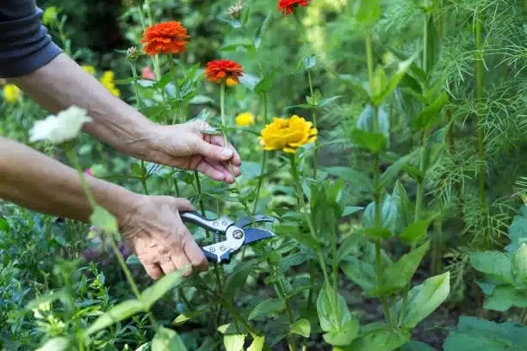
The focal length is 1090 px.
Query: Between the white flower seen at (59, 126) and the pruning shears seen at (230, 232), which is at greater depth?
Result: The pruning shears.
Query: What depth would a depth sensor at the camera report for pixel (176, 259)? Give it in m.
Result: ~1.53 m.
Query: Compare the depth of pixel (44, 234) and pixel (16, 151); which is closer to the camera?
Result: Pixel (16, 151).
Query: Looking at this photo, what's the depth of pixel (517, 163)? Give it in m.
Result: ~1.95 m.
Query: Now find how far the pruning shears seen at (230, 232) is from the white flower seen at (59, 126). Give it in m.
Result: ~0.43 m.
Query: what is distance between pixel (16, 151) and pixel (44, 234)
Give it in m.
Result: ~0.61 m.
